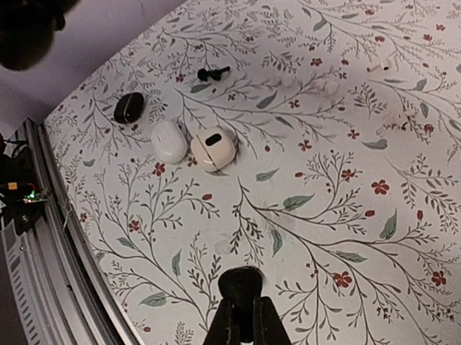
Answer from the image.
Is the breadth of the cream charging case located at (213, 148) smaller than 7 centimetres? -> Yes
